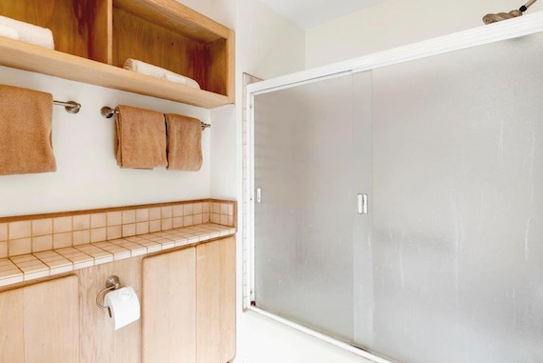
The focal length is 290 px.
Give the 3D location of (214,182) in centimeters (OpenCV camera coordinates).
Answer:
(-39, 1, 198)

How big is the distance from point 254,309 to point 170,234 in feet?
2.42

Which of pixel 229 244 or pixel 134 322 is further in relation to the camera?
pixel 229 244

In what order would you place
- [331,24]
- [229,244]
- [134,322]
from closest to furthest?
1. [134,322]
2. [229,244]
3. [331,24]

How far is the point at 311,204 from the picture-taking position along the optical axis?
1630 mm

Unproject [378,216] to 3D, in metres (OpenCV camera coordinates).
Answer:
(0.50, 0.17, 1.39)

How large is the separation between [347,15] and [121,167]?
6.30 ft

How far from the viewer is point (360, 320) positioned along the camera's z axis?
1.46m

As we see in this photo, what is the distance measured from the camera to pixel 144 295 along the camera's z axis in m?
1.40

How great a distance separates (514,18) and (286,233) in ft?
4.55

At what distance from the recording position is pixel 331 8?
2.08m

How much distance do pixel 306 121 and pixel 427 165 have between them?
2.16 feet

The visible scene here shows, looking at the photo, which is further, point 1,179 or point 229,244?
point 229,244

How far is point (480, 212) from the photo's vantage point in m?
1.15

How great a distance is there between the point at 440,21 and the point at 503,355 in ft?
5.89

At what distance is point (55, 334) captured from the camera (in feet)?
3.68

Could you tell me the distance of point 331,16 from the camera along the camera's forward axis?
2.20m

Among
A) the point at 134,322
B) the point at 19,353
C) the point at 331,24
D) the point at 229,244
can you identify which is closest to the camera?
the point at 19,353

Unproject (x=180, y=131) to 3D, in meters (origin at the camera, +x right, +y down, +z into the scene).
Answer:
(-0.54, -0.29, 1.69)

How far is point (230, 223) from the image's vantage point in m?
1.86

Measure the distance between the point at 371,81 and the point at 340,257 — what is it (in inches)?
35.2

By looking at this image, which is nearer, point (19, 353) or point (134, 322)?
point (19, 353)

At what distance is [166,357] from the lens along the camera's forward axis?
4.89ft
